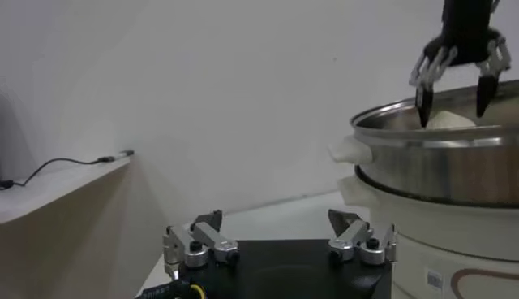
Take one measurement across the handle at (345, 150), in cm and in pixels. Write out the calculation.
Real span ≈ 5.5 cm
Edges: (328, 150), (371, 150)
Span in pixels = 371 − 328 = 43 px
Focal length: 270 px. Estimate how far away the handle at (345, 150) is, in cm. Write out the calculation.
Depth = focal length × real span / span in pixels = 270 × 5.5 / 43 = 34.5 cm
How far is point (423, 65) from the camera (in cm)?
35.9
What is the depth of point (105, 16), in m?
0.623
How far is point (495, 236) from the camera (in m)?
0.237
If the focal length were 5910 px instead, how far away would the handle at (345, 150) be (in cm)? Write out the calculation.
Depth = focal length × real span / span in pixels = 5910 × 5.5 / 43 = 755.9 cm
